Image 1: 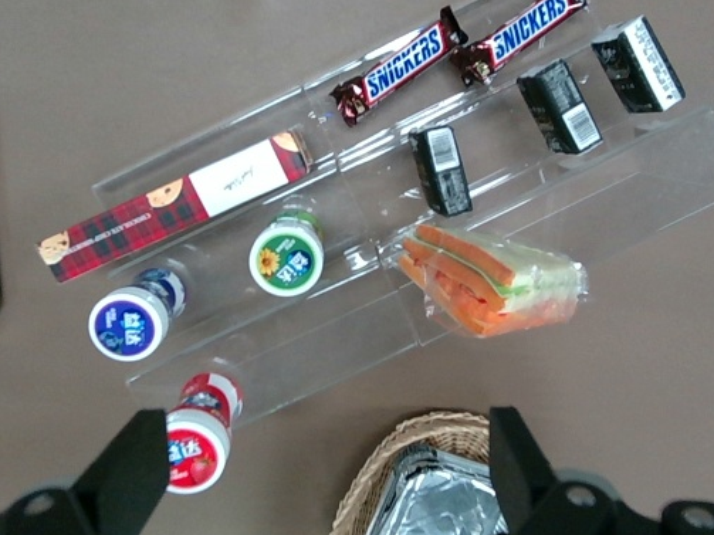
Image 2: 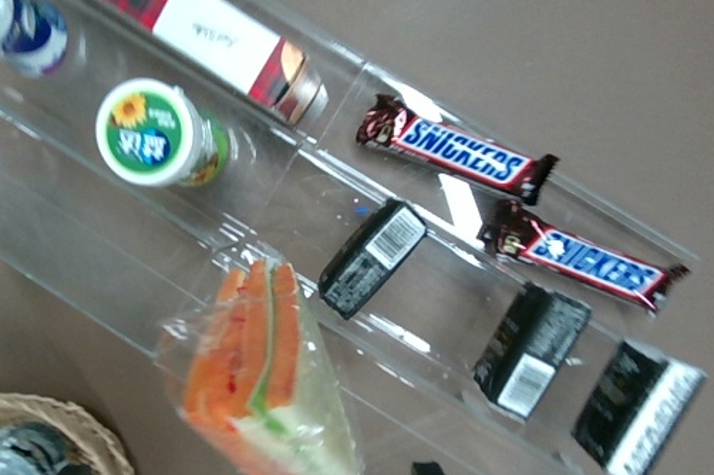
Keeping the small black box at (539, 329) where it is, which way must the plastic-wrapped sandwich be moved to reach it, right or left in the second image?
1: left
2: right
2
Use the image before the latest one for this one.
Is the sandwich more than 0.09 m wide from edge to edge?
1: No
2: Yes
1
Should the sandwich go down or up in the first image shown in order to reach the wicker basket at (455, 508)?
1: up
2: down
2
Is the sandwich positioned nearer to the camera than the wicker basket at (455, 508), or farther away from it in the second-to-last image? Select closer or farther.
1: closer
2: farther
1
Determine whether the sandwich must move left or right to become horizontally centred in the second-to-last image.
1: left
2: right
1
